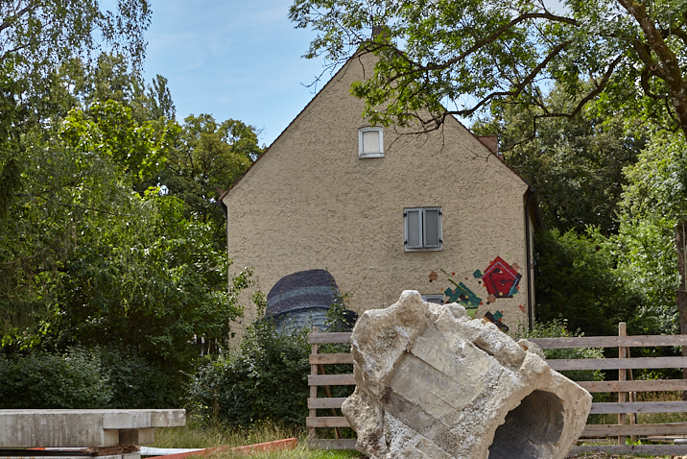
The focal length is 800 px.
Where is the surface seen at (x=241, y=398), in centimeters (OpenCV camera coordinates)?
(-166, 274, 1283)

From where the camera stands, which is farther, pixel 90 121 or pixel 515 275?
pixel 90 121

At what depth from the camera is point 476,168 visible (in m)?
19.4

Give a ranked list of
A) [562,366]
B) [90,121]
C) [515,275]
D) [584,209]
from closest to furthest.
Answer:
[562,366] < [515,275] < [90,121] < [584,209]

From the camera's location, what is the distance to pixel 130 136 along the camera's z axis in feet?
82.3

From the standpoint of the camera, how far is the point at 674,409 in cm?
1039

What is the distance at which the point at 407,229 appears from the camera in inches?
762

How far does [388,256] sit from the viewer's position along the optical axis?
63.6ft

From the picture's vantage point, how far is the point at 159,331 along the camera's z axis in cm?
1690

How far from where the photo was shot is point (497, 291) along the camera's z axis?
61.9ft

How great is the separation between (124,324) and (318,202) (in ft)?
18.7

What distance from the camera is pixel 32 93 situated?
12127 mm

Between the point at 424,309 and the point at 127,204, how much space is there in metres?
9.01

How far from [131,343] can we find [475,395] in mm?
11577

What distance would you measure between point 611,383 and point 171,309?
958 centimetres

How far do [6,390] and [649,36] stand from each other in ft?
39.3

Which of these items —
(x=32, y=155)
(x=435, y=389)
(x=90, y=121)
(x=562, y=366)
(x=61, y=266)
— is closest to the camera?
(x=435, y=389)

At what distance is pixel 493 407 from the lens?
22.0 feet

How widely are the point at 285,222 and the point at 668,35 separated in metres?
9.35

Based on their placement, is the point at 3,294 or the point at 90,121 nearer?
the point at 3,294

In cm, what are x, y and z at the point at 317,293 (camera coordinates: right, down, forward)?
(-64, 154, 1923)

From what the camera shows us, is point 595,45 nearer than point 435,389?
No

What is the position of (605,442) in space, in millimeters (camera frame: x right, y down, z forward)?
(3618, 2936, 11096)
